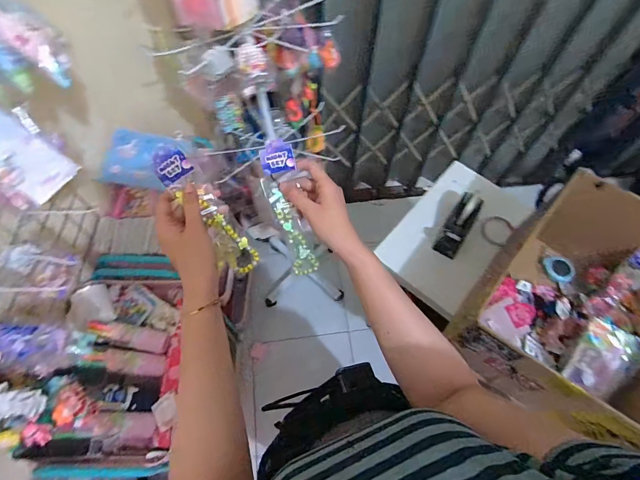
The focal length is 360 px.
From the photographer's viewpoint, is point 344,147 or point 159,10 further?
point 344,147

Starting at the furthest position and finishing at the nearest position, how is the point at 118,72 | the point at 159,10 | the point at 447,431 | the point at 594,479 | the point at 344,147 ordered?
1. the point at 344,147
2. the point at 118,72
3. the point at 159,10
4. the point at 447,431
5. the point at 594,479

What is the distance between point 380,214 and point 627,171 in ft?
4.64

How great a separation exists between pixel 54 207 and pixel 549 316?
1112 millimetres

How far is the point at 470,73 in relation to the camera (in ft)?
3.92

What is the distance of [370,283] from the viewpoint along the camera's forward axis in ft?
1.48

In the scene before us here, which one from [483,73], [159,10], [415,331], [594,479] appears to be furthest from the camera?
[483,73]

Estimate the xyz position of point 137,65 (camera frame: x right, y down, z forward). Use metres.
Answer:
(-0.457, -0.437, 0.931)

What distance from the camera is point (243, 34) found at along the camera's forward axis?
721mm

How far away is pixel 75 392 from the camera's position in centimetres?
64.3

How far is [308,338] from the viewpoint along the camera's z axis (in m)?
1.49

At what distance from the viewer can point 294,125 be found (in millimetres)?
992

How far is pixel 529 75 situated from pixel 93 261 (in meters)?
1.44

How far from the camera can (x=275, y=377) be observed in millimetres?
1417

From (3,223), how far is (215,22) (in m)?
0.52

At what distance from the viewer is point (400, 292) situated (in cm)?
44.4

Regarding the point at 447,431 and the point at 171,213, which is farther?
the point at 171,213

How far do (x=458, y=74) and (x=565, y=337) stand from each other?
876 mm

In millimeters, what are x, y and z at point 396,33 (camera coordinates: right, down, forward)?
(224, -596, 1049)

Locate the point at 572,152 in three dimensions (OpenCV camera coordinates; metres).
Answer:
(1.210, -0.419, 1.706)

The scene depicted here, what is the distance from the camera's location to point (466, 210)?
0.84 metres

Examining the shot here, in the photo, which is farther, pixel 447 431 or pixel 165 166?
pixel 165 166

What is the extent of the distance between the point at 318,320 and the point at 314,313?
0.03 meters
